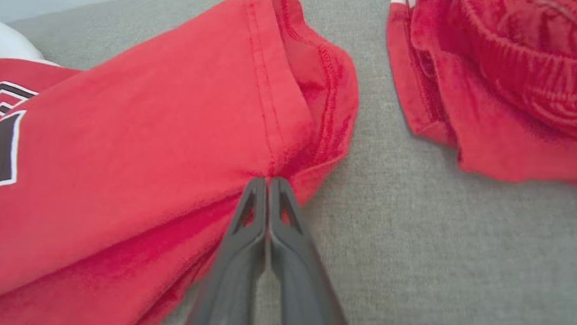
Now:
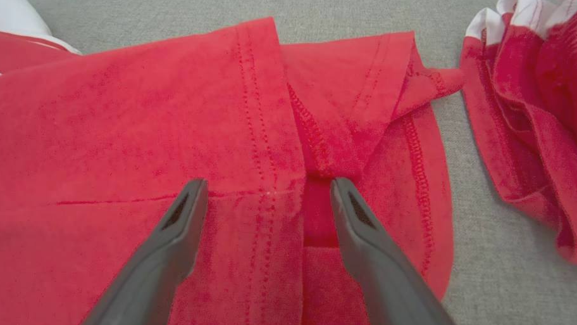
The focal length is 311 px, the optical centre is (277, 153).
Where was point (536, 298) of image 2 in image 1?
[444, 208]
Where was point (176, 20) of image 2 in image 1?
[148, 31]
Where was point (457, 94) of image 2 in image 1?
[384, 54]
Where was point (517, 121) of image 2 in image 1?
[431, 67]
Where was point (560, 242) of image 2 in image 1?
[459, 158]
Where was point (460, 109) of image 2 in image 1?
[385, 66]
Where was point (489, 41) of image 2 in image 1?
[411, 3]
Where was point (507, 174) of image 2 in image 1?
[420, 112]
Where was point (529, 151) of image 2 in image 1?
[440, 90]
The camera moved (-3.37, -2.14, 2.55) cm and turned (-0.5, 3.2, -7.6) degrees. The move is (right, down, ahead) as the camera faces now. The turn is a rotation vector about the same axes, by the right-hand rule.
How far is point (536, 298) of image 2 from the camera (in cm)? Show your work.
Match in image 1: (444, 208)
Lens distortion: too large to triangulate
Estimated depth ≈ 10.7 cm
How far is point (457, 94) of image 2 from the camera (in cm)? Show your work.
Match in image 1: (384, 54)
Lens distortion: small
Without the rotation = (384, 54) rotated by (0.5, -3.2, 7.6) degrees = (377, 67)
Shift in x = 377 − 457 = -80 px
Pixels from centre = 377 − 277 = 100 px
Depth = (focal length × move right − pixels from centre × move ahead) ÷ shift = (311 × (-3.37) − 100 × 2.55) ÷ (-80) = (-1048.07 − 255) ÷ (-80) = -1303.07 ÷ (-80) = 16.3 cm
